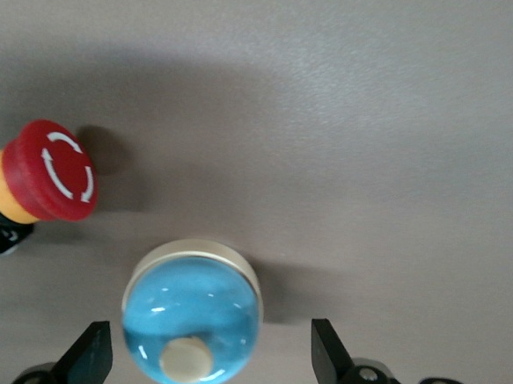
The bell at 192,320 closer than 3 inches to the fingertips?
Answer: yes
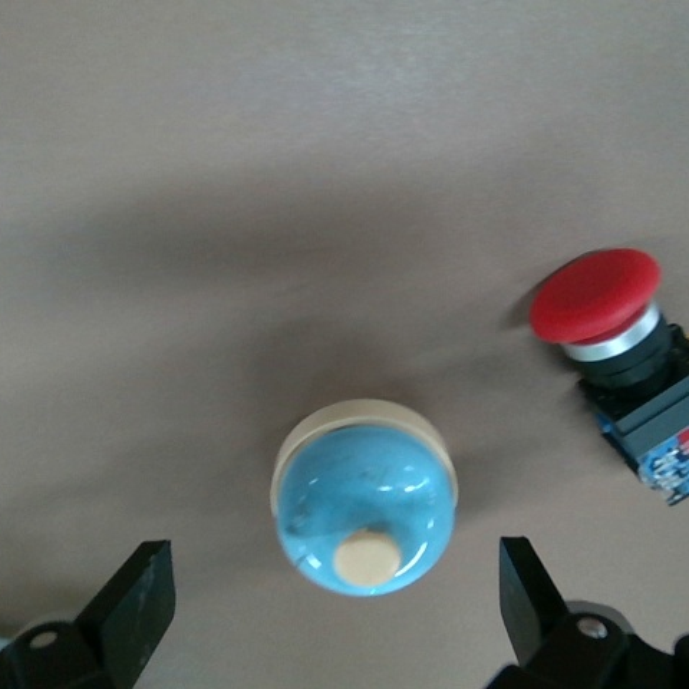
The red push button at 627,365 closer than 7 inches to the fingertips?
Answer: yes
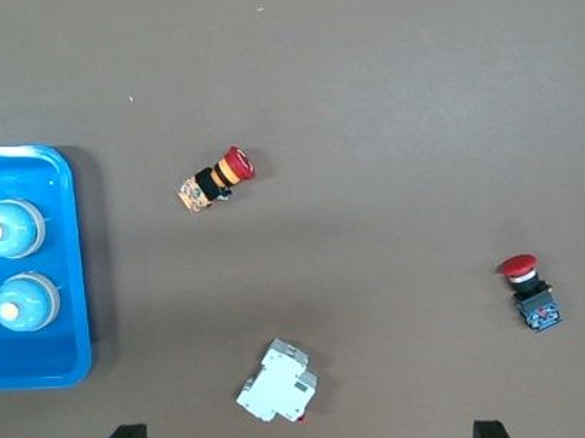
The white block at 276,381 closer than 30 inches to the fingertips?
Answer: yes
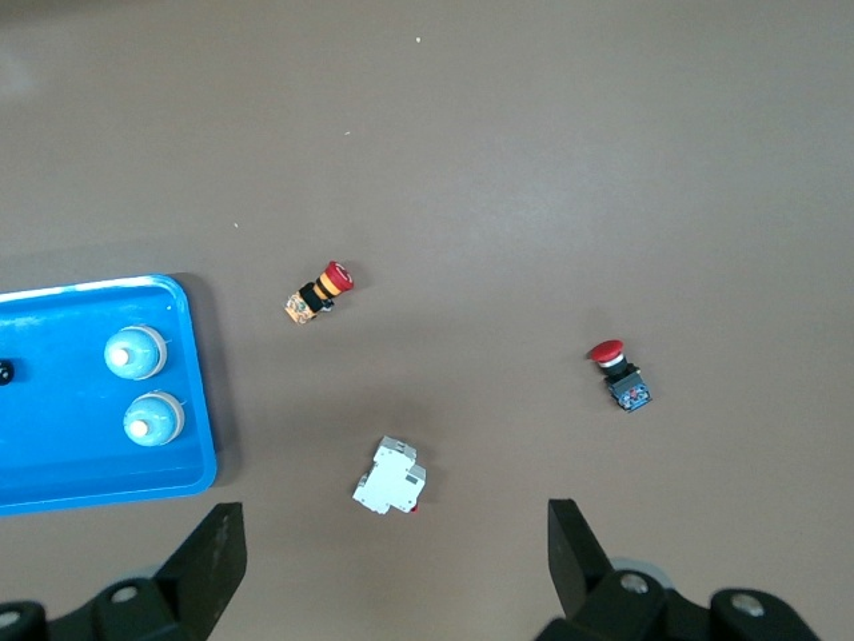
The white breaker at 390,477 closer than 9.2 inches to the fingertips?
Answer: no
